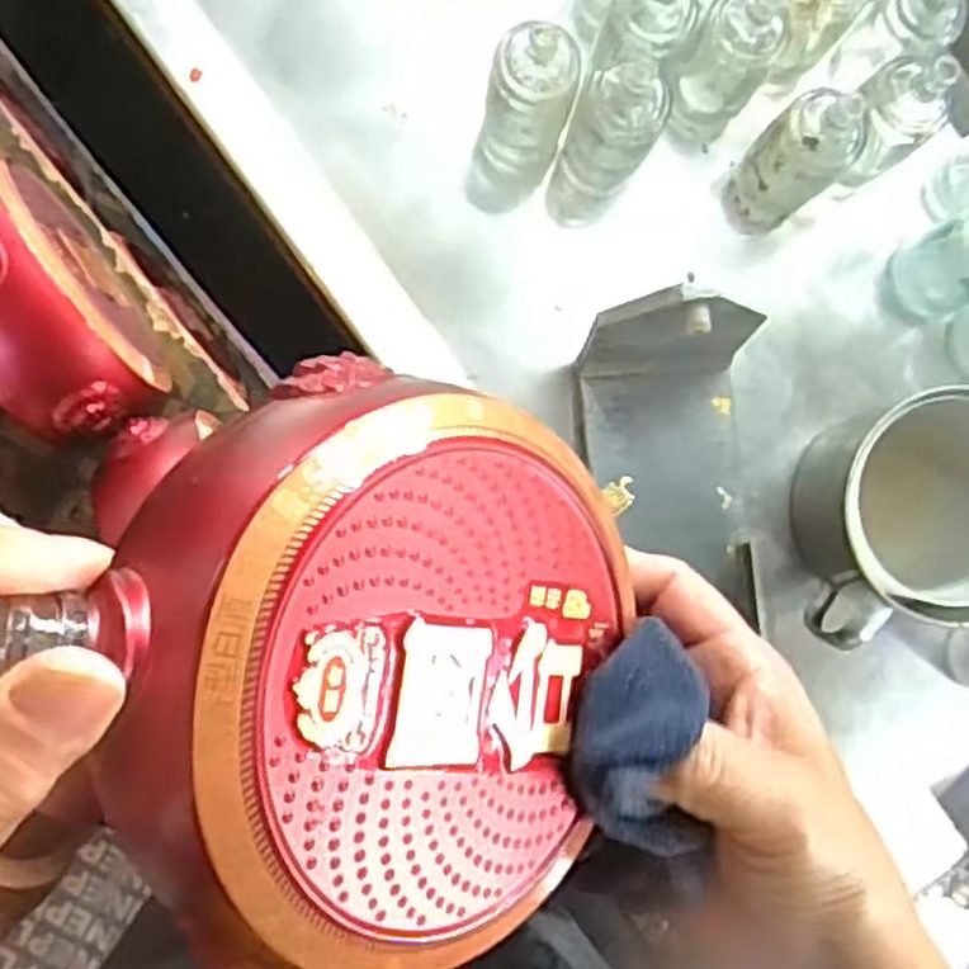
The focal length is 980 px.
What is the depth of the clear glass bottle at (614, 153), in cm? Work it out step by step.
Edge pixels: (638, 60), (580, 225)
Physical span ≈ 11.1 cm
Span in pixels = √((638 − 580)² + (225 − 60)²) = 175 px
Distance from the camera = focal length × physical span ÷ span in pixels = 980 × 11.1 ÷ 175 = 62.2 cm
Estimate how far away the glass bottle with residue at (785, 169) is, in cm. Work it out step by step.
Edge pixels: (730, 223), (862, 97)
Physical span ≈ 11.5 cm
Span in pixels = √((862 − 730)² + (223 − 97)²) = 182 px
Distance from the camera = focal length × physical span ÷ span in pixels = 980 × 11.5 ÷ 182 = 61.9 cm
